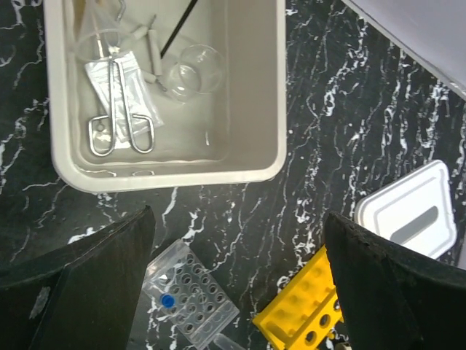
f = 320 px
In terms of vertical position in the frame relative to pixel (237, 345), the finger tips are further up.
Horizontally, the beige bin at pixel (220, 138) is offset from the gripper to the left.
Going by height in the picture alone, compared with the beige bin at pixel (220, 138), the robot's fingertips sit lower.
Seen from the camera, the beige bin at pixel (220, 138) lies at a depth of 16.8 inches.
